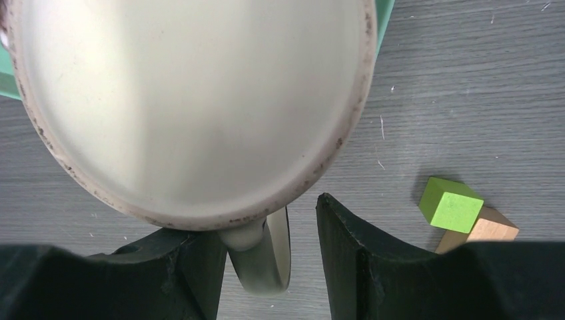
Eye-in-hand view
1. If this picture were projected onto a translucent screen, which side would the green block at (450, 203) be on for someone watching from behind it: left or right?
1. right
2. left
2. left
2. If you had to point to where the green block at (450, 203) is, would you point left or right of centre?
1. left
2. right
2. right
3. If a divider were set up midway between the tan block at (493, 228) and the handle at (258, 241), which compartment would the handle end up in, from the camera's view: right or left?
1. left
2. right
1. left
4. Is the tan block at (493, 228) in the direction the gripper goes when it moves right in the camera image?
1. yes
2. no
1. yes
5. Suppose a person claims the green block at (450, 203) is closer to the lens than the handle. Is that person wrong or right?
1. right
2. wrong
2. wrong
